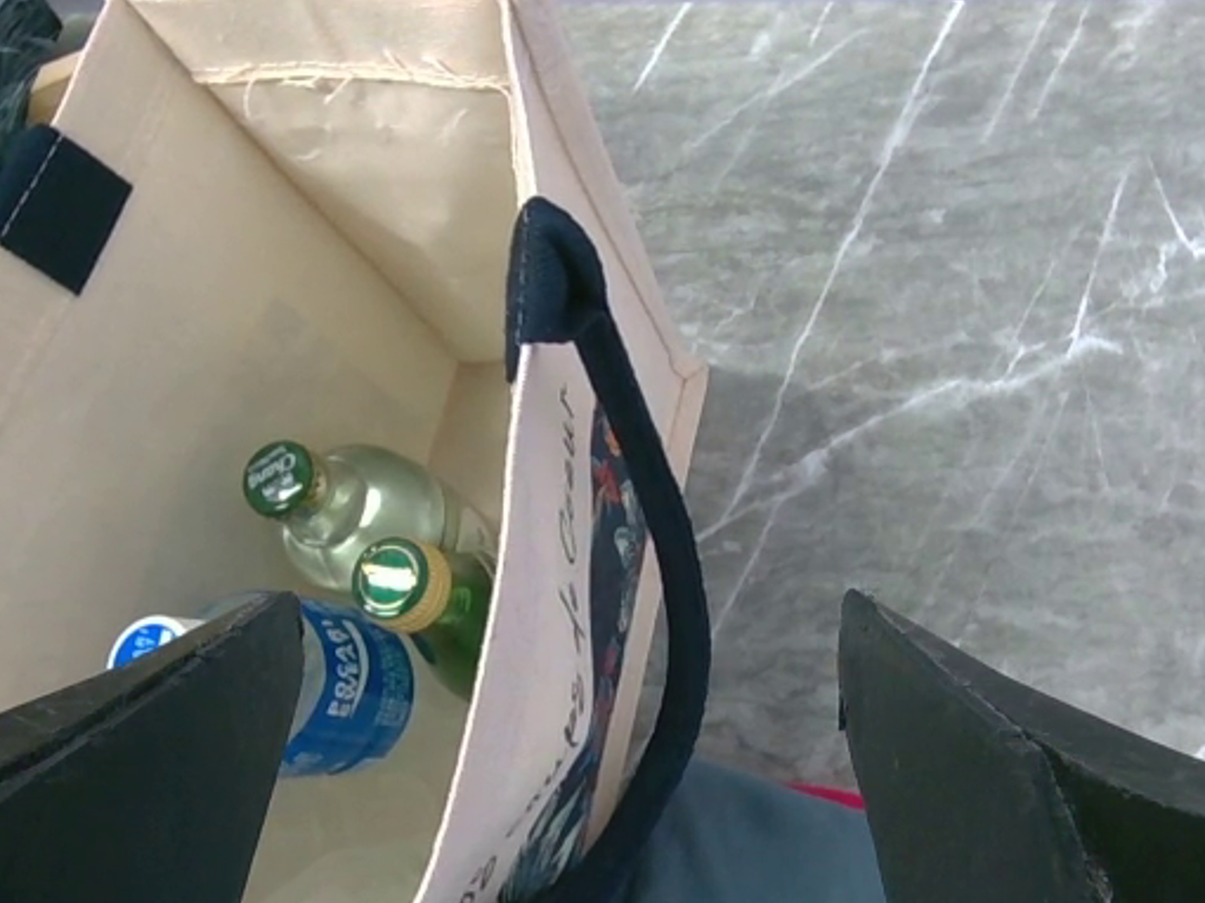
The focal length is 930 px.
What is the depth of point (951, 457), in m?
0.432
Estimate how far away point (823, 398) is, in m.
0.454
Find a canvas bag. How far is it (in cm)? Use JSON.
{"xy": [324, 150], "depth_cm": 31.1}
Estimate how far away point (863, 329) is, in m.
0.459
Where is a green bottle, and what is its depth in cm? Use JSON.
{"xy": [419, 589], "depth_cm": 27.4}
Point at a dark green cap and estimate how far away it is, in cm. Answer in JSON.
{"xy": [282, 469], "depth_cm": 31.8}
